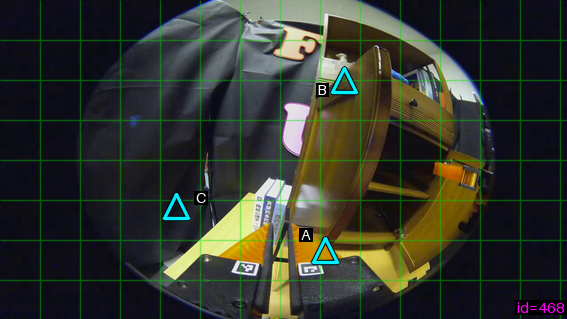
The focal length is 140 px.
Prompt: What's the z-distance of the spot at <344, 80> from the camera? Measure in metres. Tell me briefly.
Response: It's about 0.137m away.

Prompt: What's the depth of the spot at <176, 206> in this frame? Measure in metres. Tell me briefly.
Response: About 0.397m from the camera.

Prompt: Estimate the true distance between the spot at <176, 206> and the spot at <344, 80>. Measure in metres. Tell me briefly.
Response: approx 0.629m

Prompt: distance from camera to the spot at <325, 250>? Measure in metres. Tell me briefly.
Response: 0.083m.

